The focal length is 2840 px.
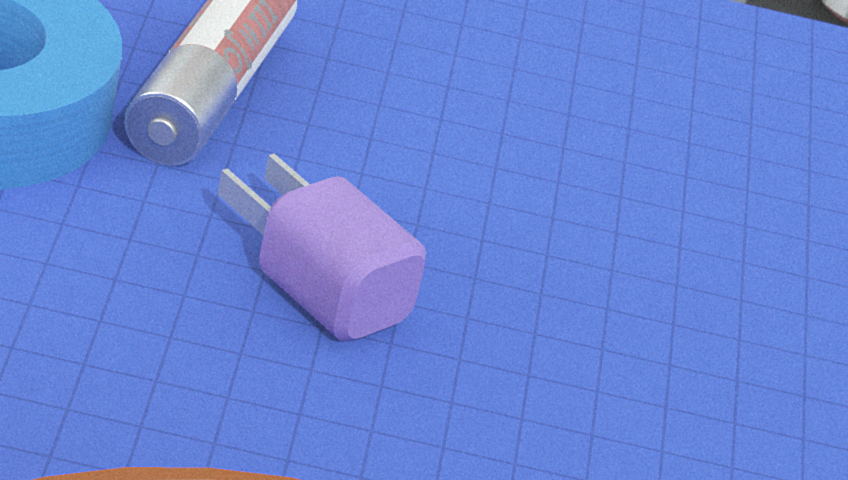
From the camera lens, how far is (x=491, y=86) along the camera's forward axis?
67.1 cm

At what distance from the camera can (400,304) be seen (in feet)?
1.915

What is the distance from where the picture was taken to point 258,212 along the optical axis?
59.2 cm

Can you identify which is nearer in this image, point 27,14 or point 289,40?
point 27,14

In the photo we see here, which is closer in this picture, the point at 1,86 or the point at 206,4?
the point at 1,86

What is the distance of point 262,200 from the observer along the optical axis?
0.592 meters

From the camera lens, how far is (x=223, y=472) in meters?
0.492

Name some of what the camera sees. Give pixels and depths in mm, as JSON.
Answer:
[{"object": "battery", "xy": [203, 77], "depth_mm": 619}]

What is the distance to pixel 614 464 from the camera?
0.567m

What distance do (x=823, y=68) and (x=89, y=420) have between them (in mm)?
242

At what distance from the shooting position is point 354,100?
0.655 m

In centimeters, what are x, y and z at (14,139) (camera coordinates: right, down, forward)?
(-8.6, -2.1, 59.5)

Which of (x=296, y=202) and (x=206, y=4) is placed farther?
(x=206, y=4)

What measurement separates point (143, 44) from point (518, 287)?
0.369ft

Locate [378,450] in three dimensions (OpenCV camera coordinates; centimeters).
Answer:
(-0.9, 4.1, 55.6)

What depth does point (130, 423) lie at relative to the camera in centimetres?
54.9

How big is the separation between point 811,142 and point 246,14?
0.460 feet

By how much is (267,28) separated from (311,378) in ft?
0.356
